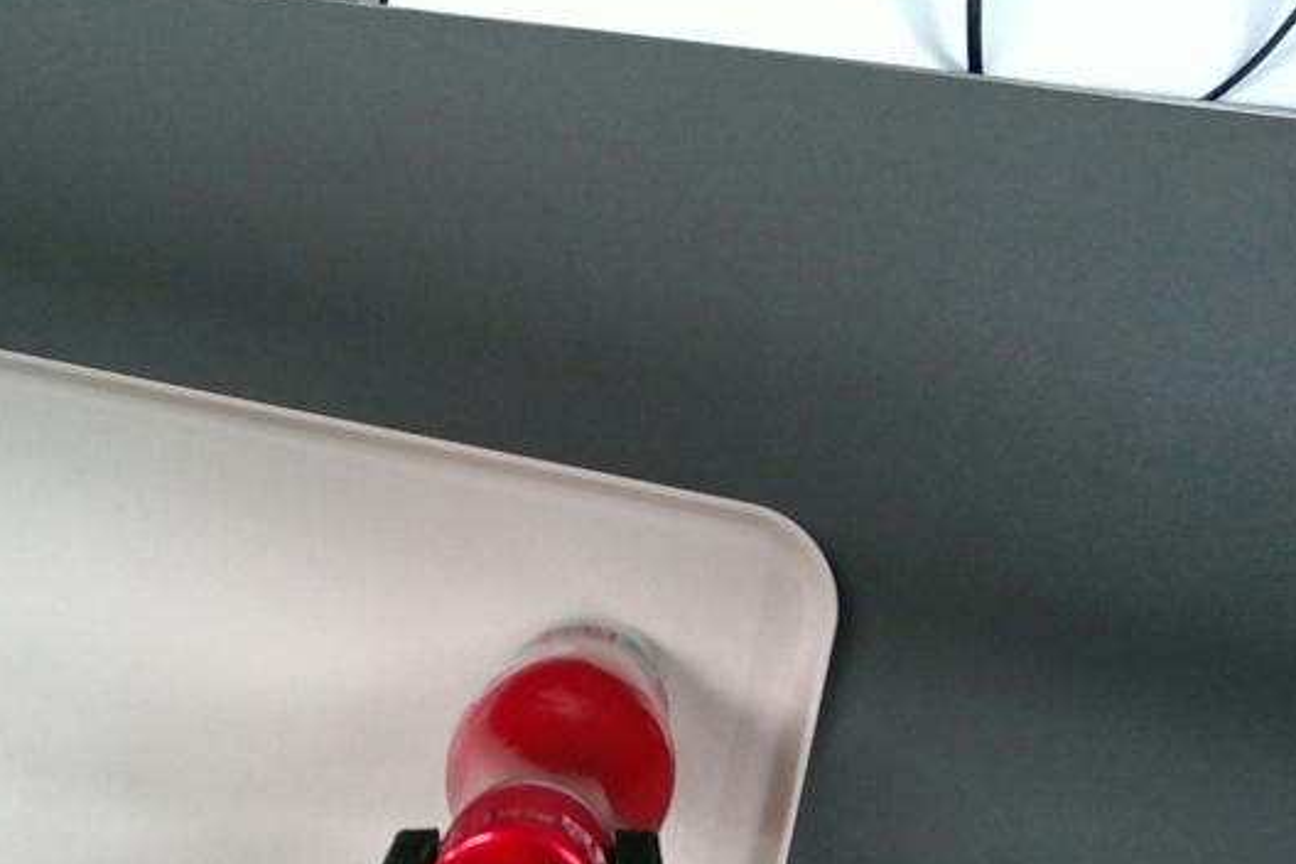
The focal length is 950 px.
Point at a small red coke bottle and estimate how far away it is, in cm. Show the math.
Location: (558, 754)
Edge pixels: (448, 790), (662, 822)
Span in pixels = √((662 - 448)² + (822 - 790)²) = 216 px
Real span ≈ 4.4 cm
Depth = focal length · real span / span in pixels = 950 · 4.4 / 216 = 19.4 cm
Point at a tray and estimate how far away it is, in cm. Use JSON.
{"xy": [133, 649], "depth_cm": 34.2}
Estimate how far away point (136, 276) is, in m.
0.357
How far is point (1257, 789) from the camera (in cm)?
30.1
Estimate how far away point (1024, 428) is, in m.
0.320
